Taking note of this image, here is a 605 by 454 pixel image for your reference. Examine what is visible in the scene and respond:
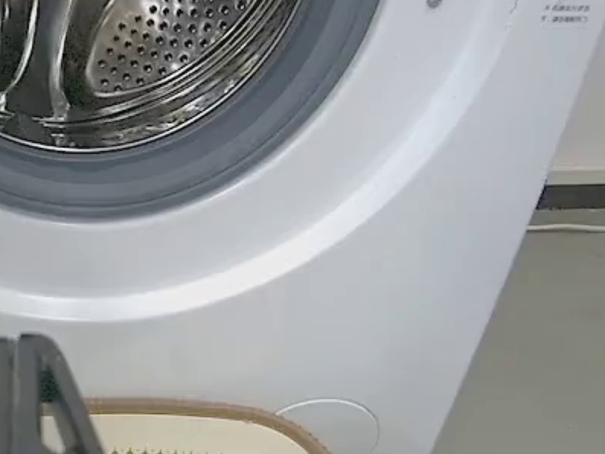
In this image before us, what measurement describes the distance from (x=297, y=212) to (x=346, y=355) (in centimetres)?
13.4

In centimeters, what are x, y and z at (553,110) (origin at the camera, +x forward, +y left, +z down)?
(55.9, -15.0, -7.1)

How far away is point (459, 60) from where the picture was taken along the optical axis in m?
0.542

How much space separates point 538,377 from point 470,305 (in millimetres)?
384

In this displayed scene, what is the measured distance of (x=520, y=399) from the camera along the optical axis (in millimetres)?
932

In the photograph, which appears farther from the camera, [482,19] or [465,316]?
[465,316]

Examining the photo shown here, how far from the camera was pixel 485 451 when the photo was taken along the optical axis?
2.783ft

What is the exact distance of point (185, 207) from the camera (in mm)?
545

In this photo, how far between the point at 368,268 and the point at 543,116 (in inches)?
5.68

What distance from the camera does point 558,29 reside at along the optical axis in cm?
53.0

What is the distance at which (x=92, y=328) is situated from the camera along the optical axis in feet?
1.813

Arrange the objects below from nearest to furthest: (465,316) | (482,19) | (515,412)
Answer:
(482,19) < (465,316) < (515,412)

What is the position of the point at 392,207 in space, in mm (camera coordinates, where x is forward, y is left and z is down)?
(565, -56, -11)

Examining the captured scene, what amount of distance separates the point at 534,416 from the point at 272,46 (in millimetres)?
556

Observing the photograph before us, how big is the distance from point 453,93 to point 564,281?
2.240ft

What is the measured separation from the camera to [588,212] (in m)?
1.329

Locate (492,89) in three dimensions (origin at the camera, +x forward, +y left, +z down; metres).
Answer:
(0.539, -0.110, -0.083)

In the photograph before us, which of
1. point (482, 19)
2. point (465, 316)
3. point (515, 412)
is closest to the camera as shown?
point (482, 19)

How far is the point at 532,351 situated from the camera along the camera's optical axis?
1.012 meters

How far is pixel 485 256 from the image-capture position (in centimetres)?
61.1

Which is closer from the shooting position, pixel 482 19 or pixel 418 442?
pixel 482 19

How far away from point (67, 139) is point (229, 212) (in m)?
0.130

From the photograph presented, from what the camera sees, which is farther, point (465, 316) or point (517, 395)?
point (517, 395)
